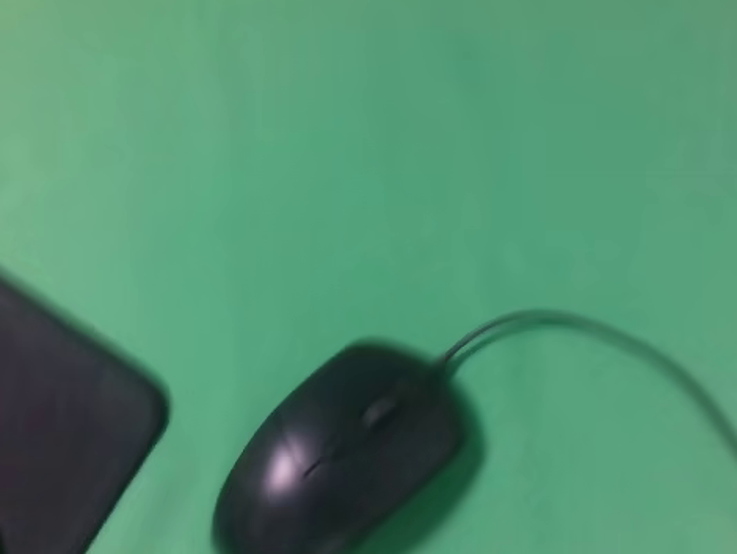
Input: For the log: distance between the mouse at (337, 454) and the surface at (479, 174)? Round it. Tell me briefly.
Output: Just about 13 cm.
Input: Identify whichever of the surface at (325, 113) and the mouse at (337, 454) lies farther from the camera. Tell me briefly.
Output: It would be the surface at (325, 113).
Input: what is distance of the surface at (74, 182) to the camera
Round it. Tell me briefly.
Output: Somewhere near 44 cm.
